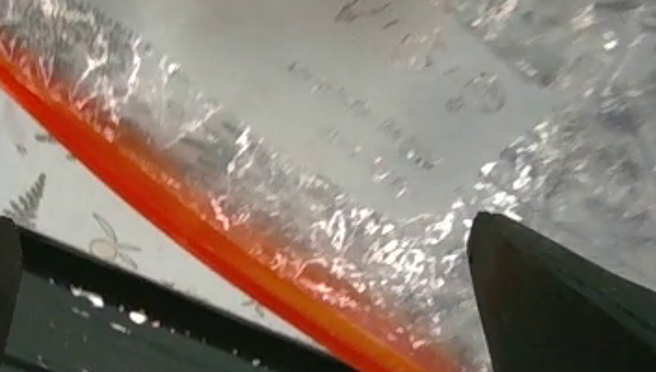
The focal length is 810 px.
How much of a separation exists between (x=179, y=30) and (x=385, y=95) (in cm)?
5.4

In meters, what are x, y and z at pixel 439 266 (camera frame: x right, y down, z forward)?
(0.031, 0.023, 0.237)

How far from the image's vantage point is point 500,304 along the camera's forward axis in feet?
0.452

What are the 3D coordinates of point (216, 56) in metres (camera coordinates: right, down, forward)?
(-0.029, -0.033, 0.201)

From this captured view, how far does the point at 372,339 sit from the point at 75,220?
9.7 cm

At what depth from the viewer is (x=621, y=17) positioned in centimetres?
18.9

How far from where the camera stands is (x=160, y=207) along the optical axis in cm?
21.3

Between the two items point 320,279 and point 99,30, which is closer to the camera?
point 99,30

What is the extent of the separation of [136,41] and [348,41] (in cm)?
5.4

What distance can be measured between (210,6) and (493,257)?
0.095 meters

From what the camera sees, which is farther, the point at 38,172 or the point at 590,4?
the point at 38,172

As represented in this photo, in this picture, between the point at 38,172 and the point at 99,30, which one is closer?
the point at 99,30

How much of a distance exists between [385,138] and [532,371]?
3.88 inches

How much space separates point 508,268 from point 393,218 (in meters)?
0.096

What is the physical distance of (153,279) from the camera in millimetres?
250

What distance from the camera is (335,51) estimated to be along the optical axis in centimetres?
19.8

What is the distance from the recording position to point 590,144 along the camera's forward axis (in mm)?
210

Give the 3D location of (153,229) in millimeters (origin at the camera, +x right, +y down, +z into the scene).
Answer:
(-53, 13, 237)

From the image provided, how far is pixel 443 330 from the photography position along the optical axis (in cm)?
25.2

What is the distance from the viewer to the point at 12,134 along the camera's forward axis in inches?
8.66

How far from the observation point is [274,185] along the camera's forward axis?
223 mm
